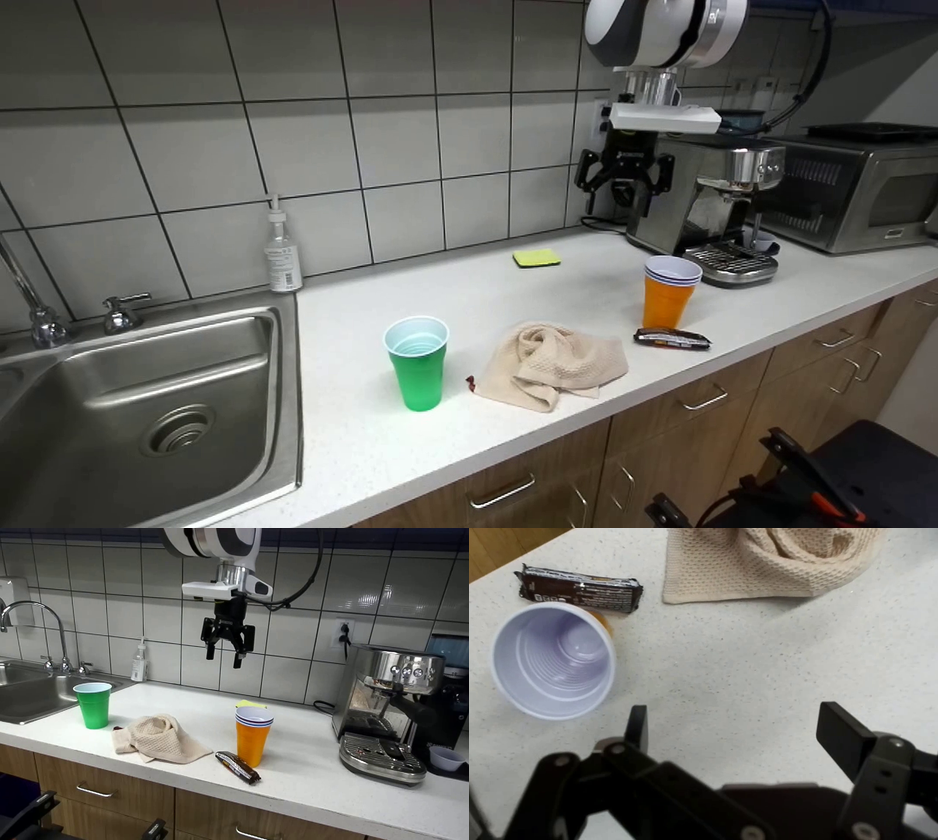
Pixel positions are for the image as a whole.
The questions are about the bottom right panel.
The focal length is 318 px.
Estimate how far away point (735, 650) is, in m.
0.384
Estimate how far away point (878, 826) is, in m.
0.071
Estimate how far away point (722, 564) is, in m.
0.344
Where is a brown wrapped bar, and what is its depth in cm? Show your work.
Position in the image: (579, 591)
Edges: (520, 581), (640, 597)
Apparent size = √((640 - 520)² + (597 - 581)²) = 121 px
Real size ≈ 12.3 cm
Depth = focal length · real size / apparent size = 318 · 12.3 / 121 = 32.3 cm
